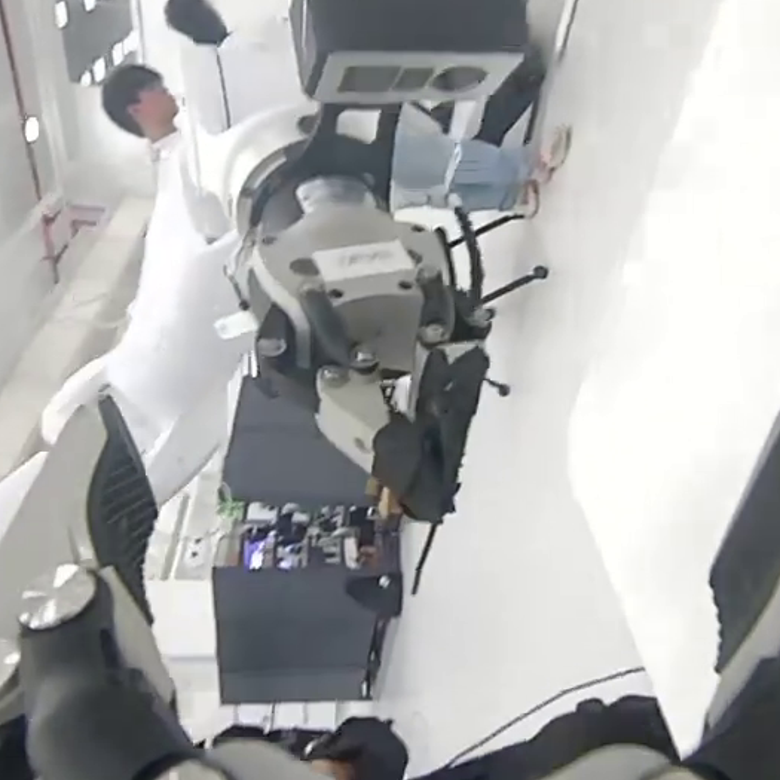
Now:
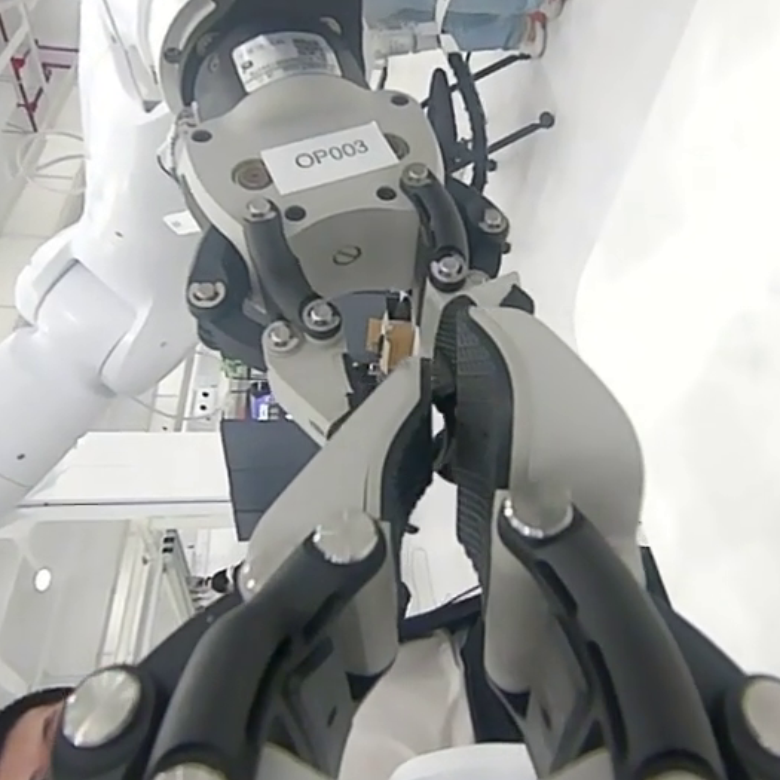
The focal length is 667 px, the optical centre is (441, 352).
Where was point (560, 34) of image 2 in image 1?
[550, 198]
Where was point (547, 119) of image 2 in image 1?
[541, 272]
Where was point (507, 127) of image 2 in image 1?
[504, 277]
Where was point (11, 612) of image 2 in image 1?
out of view
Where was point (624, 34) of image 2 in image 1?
[607, 197]
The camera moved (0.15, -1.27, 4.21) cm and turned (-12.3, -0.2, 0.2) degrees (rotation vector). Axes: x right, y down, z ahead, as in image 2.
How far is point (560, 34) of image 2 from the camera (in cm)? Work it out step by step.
In image 1: (550, 198)
Lens distortion: small
Without the rotation = (550, 198) rotated by (12.3, 0.2, -0.2) degrees = (560, 36)
Shift in y = 36 − 34 = 2 px, too small to triangulate
Depth by eye ≈ 236.9 cm
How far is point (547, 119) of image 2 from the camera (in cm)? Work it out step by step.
In image 1: (541, 272)
Lens distortion: small
Without the rotation = (541, 272) rotated by (12.3, 0.2, -0.2) degrees = (548, 120)
Shift in x = 548 − 547 = 1 px, too small to triangulate
Depth by eye ≈ 241.0 cm
